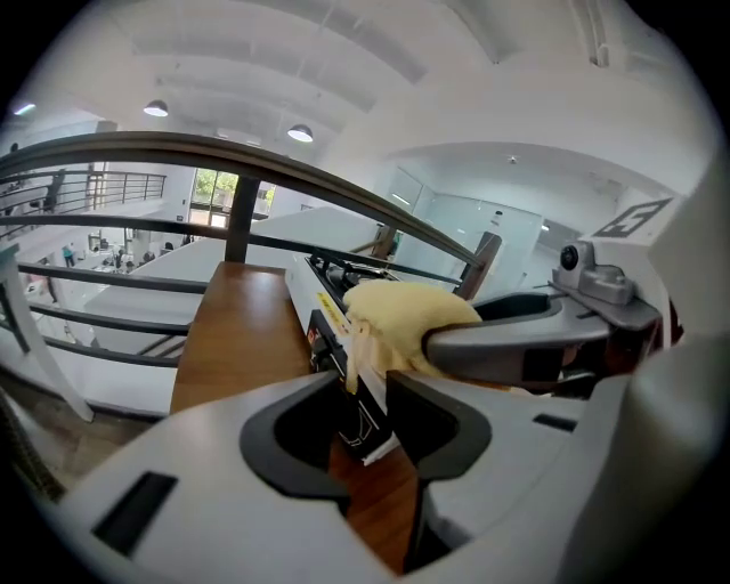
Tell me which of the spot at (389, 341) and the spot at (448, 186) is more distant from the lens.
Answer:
The spot at (448, 186) is farther.
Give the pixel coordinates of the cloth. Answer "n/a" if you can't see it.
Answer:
(405, 319)
